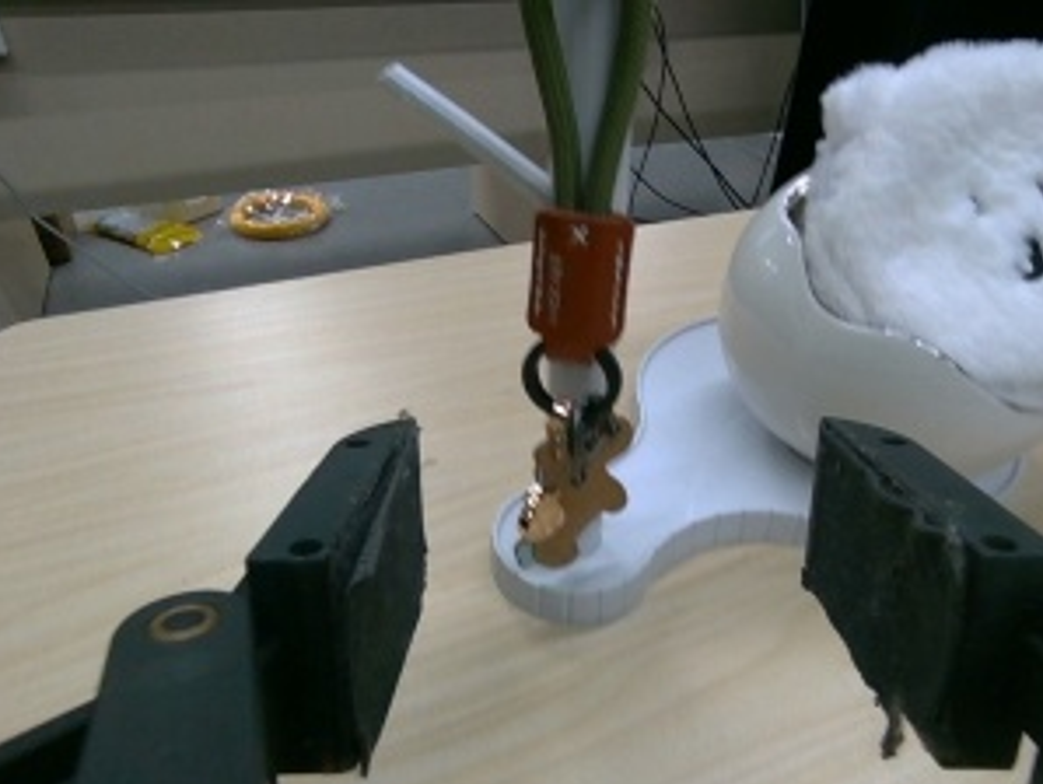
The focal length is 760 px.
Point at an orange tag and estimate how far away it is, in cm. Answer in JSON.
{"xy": [582, 243], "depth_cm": 18.3}
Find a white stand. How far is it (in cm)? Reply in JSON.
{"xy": [715, 481], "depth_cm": 29.8}
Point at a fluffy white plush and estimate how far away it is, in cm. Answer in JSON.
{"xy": [1016, 229], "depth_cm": 25.5}
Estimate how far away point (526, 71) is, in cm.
159.8
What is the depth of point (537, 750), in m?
0.217
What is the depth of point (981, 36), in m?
1.241
